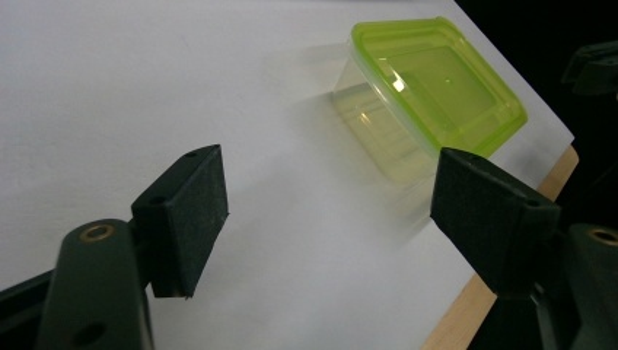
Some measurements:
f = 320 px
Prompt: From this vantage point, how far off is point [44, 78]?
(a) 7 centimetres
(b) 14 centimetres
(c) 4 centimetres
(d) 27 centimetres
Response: (b) 14 centimetres

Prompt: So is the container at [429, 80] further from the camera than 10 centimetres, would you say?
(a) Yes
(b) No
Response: (a) Yes

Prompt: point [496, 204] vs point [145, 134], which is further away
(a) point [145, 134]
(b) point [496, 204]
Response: (a) point [145, 134]

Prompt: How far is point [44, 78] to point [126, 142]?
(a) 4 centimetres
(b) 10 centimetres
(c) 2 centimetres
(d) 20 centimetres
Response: (a) 4 centimetres

